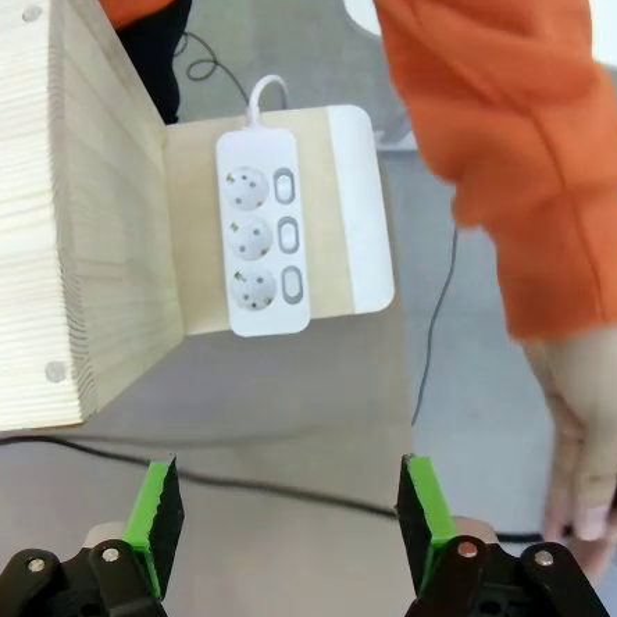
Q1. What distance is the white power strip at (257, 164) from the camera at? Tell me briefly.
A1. The distance from the camera to the white power strip at (257, 164) is 40.4 cm.

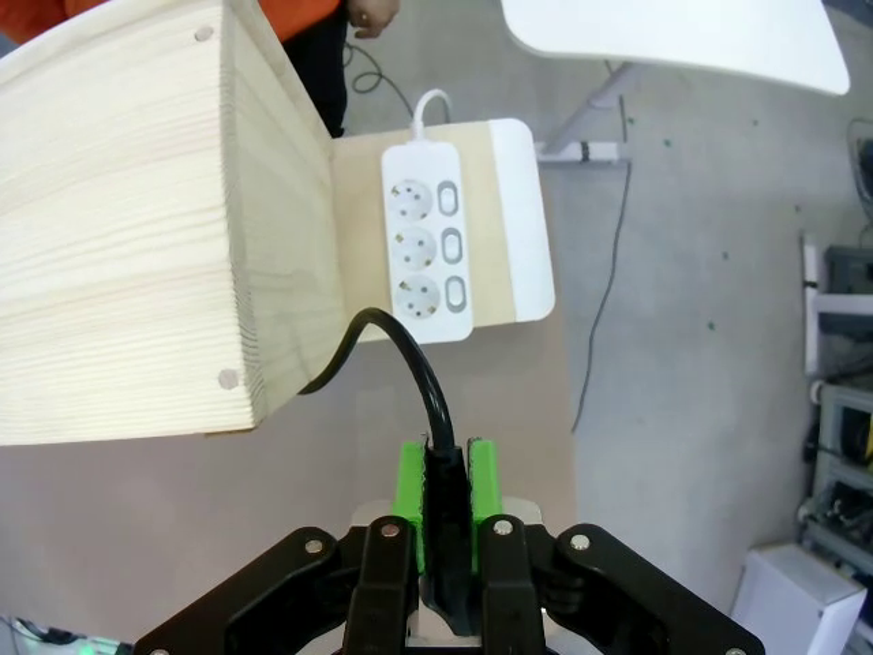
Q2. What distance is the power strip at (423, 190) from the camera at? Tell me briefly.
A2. The distance from the camera to the power strip at (423, 190) is 41.3 cm.

